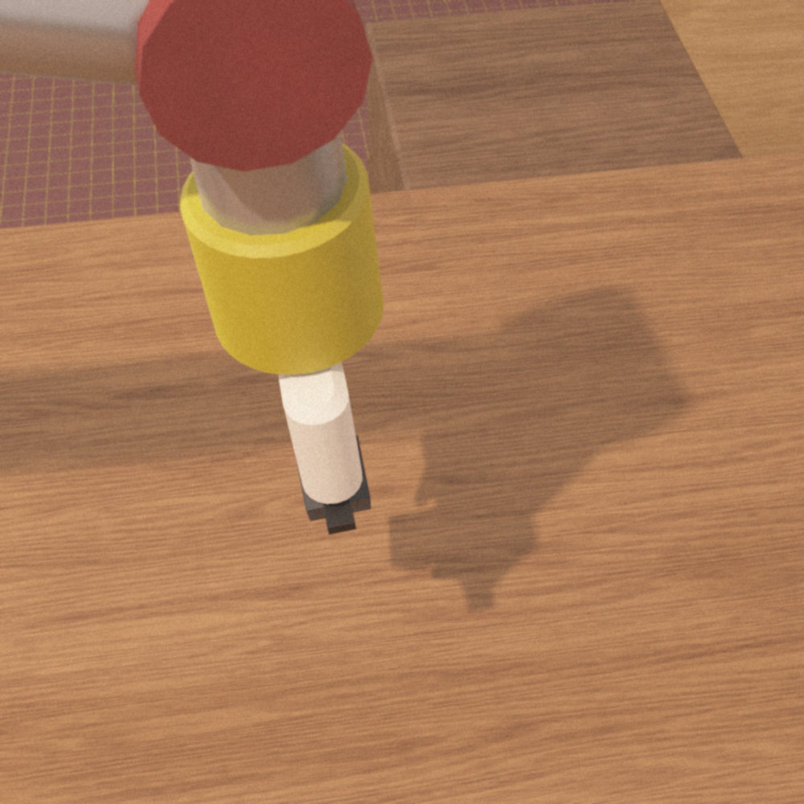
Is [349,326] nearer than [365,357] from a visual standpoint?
Yes

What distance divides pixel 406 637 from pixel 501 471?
12.4cm

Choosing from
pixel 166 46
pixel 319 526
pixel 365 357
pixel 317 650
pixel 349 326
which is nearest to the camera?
pixel 166 46

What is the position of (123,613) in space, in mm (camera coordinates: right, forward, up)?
(-150, 654, -114)

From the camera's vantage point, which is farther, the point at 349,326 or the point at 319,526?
the point at 319,526

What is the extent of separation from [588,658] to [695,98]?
601 millimetres

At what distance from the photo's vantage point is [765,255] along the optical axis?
2.756ft

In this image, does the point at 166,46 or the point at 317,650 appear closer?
the point at 166,46

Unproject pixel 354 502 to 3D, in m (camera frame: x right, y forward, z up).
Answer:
(-0.021, 0.549, -0.046)

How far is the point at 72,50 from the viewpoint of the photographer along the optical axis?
337 millimetres

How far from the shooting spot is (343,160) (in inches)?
16.27

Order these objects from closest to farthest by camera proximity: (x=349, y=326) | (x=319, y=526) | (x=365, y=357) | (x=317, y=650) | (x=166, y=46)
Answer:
(x=166, y=46), (x=349, y=326), (x=317, y=650), (x=319, y=526), (x=365, y=357)

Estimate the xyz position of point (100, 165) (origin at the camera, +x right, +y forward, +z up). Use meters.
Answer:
(-0.482, 1.935, 0.378)

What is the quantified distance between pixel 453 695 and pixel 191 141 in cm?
36.2

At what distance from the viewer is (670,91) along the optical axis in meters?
1.065

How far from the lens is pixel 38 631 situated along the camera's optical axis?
0.646m

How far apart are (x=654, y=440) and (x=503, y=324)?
0.425ft

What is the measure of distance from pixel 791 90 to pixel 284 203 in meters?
1.617

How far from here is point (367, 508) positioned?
56.9cm

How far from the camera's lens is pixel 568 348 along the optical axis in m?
0.782

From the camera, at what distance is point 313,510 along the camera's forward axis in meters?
0.545

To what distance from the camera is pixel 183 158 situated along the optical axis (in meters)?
1.947
